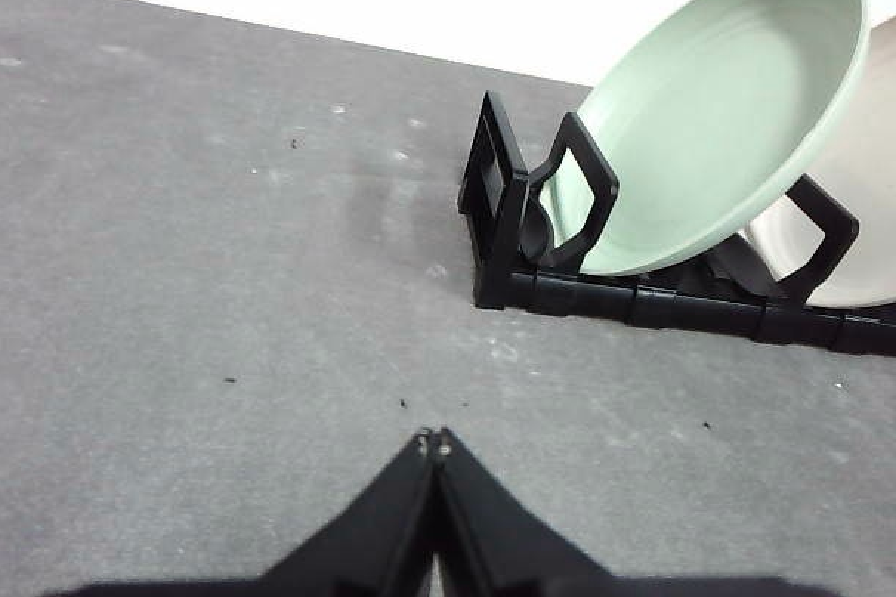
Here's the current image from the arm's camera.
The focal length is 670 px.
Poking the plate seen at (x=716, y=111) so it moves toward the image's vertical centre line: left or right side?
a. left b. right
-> b. right
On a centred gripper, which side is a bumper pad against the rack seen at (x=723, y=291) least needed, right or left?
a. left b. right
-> a. left
